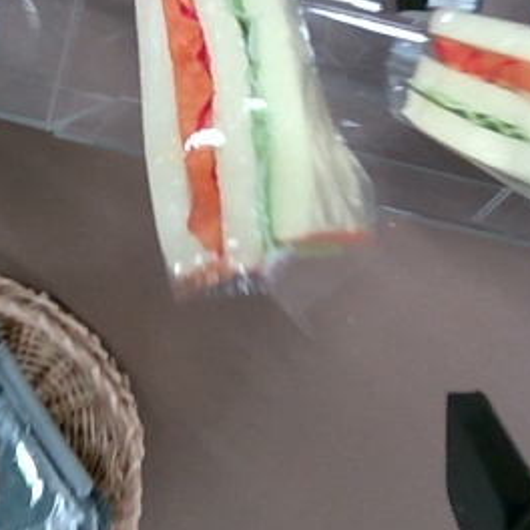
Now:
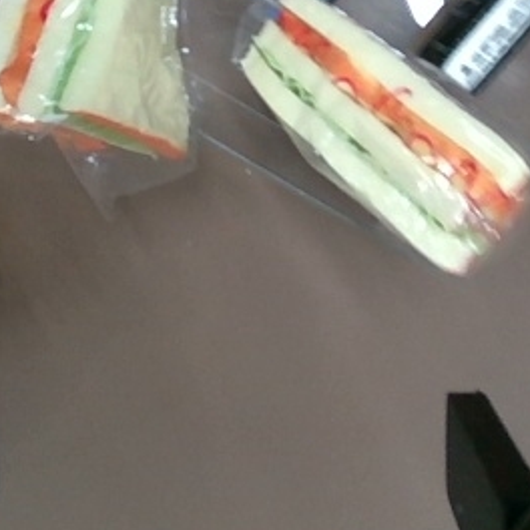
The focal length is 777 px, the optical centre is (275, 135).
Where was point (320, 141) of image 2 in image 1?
out of view
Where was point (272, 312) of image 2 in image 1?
[462, 367]
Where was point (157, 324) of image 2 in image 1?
[343, 418]
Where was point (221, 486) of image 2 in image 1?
out of view
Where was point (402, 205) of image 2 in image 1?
out of view
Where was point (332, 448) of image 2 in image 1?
out of view
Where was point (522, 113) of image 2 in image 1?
out of view
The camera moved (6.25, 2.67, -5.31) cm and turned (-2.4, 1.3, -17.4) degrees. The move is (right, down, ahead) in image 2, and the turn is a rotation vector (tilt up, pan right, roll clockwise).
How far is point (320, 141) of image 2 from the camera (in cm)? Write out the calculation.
Match in image 1: out of view, so can't triangulate
Depth by eye ≈ 31.5 cm
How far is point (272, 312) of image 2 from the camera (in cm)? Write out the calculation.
Match in image 1: (462, 367)
Lens distortion: small
With the camera's turn undone = (462, 367) rotated by (2.4, -1.3, 17.4) degrees = (370, 373)
Parallax in x = 370 − 272 = 98 px
Pixels from centre = 370 − 275 = 95 px
Depth = (focal length × move right − pixels from centre × move ahead) / parallax = (777 × 6.25 − 95 × (-5.31)) / 98 = (4856.25 − (-504.45)) / 98 = 5360.7 / 98 = 54.7 cm
